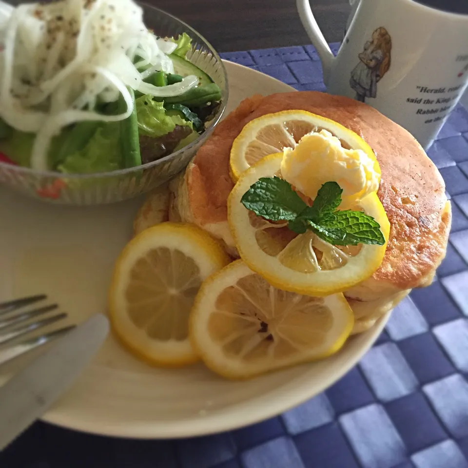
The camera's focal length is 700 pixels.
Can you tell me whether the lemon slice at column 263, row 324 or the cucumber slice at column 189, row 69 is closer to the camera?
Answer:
The lemon slice.
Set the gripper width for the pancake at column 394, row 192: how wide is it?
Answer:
Roughly 102 mm.
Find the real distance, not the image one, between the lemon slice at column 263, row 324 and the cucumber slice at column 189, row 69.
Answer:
Roughly 124 mm.
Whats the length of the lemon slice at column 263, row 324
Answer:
Roughly 57 mm.
